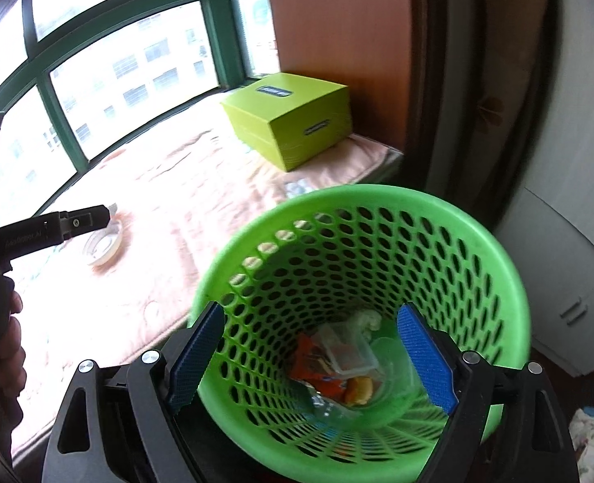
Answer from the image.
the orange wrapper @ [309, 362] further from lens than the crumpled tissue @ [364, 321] no
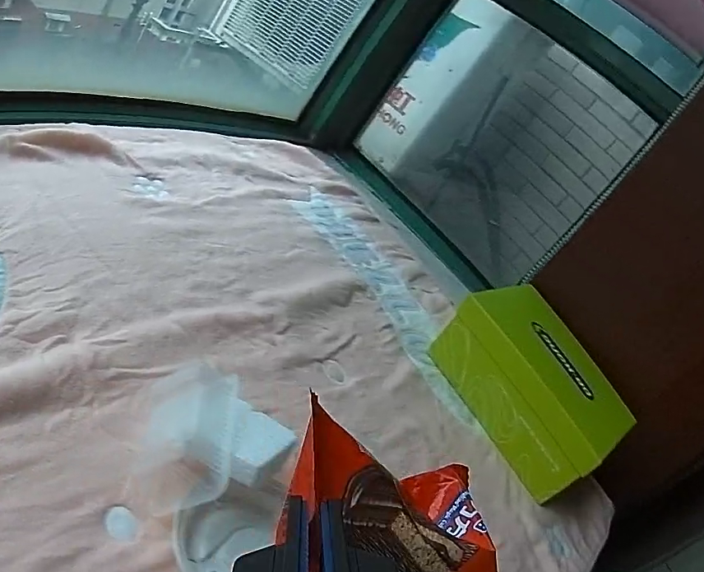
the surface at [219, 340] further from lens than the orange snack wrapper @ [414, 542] yes
